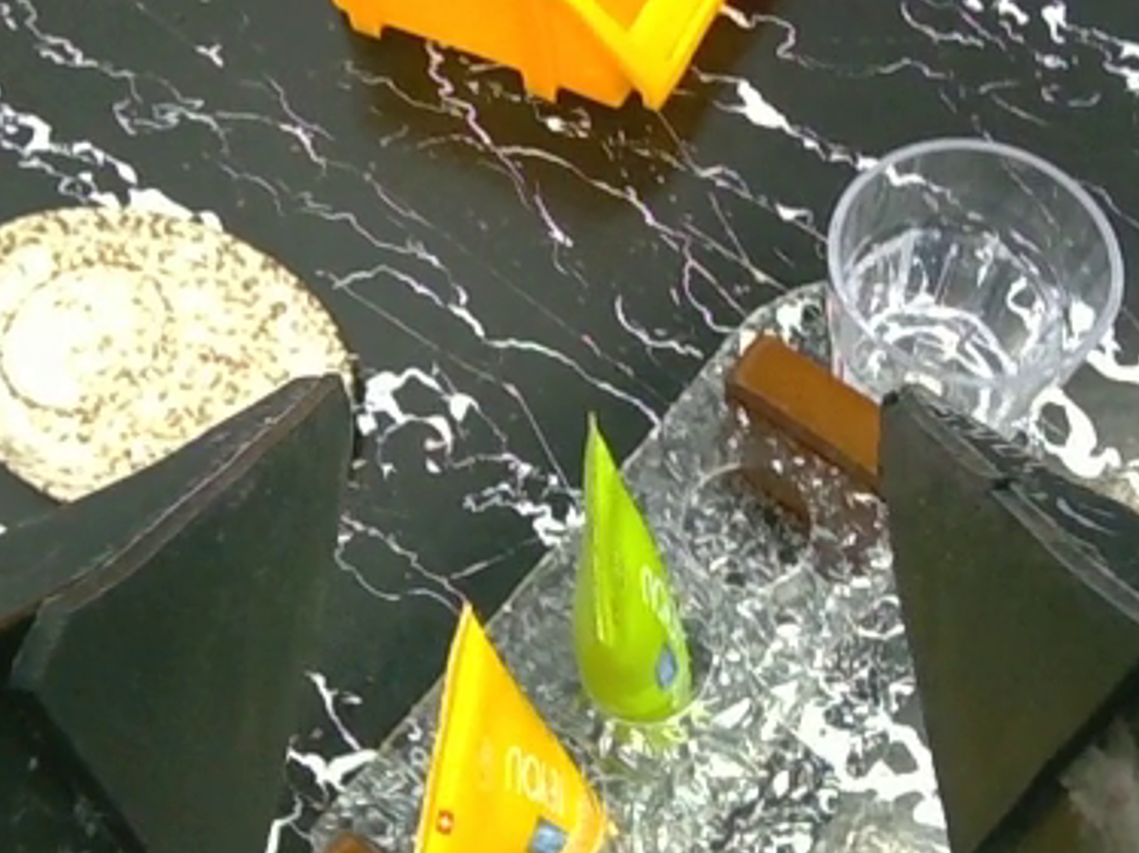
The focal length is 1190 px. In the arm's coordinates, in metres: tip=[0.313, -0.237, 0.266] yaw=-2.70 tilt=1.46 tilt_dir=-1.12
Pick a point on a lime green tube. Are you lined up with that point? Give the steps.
Lime green tube: at (625, 595)
Where the gripper would land, going straight down: (670, 752)
Offset right in the image ≈ -0.006 m
Offset up in the image ≈ 0.014 m
Image right, in the arm's axes = (cos(yaw), sin(yaw)) = (cos(-2.70), sin(-2.70)) = (-0.904, -0.427)
Image up, in the arm's axes = (-sin(yaw), cos(yaw)) = (0.427, -0.904)
Move = offset right * image right + offset up * image up = -0.006 * (-0.904, -0.427) + 0.014 * (0.427, -0.904) = (0.011, -0.010) m
Goal = tip + move = (0.313, -0.237) + (0.011, -0.010) = (0.324, -0.247) m
Distance to move = sqrt(0.011^2 + (-0.010)^2) = 0.015 m
Lined up (within 0.02 m)? 0.015 < 0.02, so yes
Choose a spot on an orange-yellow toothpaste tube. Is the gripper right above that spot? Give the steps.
Orange-yellow toothpaste tube: at (500, 766)
Where the gripper would land, going straight down: (670, 752)
Offset right in the image ≈ -0.032 m
Offset up in the image ≈ -0.018 m
Image right, in the arm's axes = (cos(yaw), sin(yaw)) = (cos(-2.70), sin(-2.70)) = (-0.904, -0.427)
Image up, in the arm's axes = (-sin(yaw), cos(yaw)) = (0.427, -0.904)
Move = offset right * image right + offset up * image up = -0.032 * (-0.904, -0.427) + (-0.018) * (0.427, -0.904) = (0.021, 0.030) m
Goal = tip + move = (0.313, -0.237) + (0.021, 0.030) = (0.334, -0.207) m
Distance to move = sqrt(0.021^2 + 0.030^2) = 0.037 m
Lined up (within 0.02 m)? 0.037 >= 0.02, so no
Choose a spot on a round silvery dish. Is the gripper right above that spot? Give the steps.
Round silvery dish: at (117, 342)
Where the gripper would land, going straight down: (670, 752)
Offset right in the image ≈ -0.209 m
Offset up in the image ≈ 0.157 m
Image right, in the arm's axes = (cos(yaw), sin(yaw)) = (cos(-2.70), sin(-2.70)) = (-0.904, -0.427)
Image up, in the arm's axes = (-sin(yaw), cos(yaw)) = (0.427, -0.904)
Move = offset right * image right + offset up * image up = -0.209 * (-0.904, -0.427) + 0.157 * (0.427, -0.904) = (0.256, -0.053) m
Goal = tip + move = (0.313, -0.237) + (0.256, -0.053) = (0.569, -0.290) m
Distance to move = sqrt(0.256^2 + (-0.053)^2) = 0.261 m
Lined up (within 0.02 m)? 0.261 >= 0.02, so no
